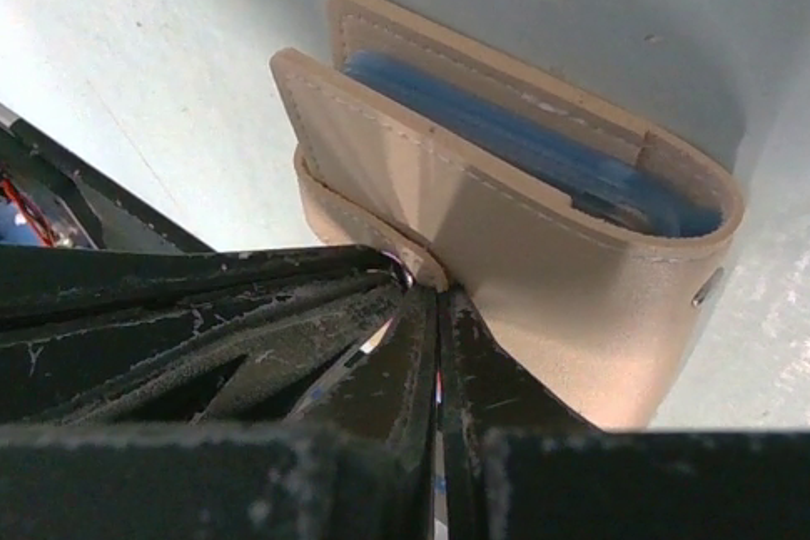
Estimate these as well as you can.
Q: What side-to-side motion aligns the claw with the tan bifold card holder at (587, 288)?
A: right 2.3 centimetres
